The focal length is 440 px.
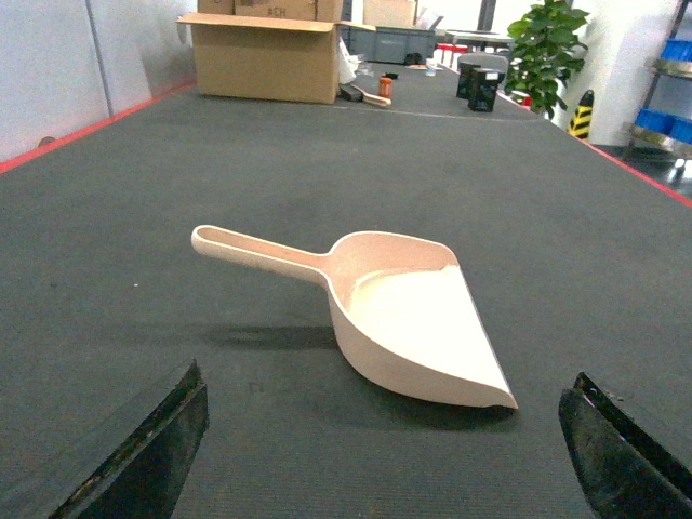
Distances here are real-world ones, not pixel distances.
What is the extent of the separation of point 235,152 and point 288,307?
653mm

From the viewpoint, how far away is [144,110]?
4.287 ft

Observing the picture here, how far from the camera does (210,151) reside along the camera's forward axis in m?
1.008

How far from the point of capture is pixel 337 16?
1365mm

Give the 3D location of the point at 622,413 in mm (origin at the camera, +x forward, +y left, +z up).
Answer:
(82, -50, -27)

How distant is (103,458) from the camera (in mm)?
69

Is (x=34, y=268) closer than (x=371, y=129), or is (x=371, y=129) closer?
(x=34, y=268)

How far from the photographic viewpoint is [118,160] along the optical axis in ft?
3.021

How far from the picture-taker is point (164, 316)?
0.449 metres

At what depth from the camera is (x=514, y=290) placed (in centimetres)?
51.8

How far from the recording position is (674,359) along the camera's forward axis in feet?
1.371

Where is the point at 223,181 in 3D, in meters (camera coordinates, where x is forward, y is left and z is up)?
(0.837, 0.256, 0.170)

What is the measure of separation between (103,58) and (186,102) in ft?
1.214

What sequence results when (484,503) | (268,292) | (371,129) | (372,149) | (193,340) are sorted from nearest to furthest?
(484,503) → (193,340) → (268,292) → (372,149) → (371,129)

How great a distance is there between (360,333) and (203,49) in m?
1.377

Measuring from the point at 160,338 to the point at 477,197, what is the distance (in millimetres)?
593

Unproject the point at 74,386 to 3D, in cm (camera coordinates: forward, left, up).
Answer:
(35.9, 23.4, -9.7)

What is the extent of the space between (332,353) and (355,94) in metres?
1.411

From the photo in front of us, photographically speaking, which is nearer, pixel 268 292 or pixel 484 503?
pixel 484 503

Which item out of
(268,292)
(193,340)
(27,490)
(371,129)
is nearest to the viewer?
(27,490)

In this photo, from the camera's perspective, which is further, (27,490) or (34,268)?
(34,268)

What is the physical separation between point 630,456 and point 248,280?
0.470 meters

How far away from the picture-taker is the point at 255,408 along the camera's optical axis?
1.153 feet
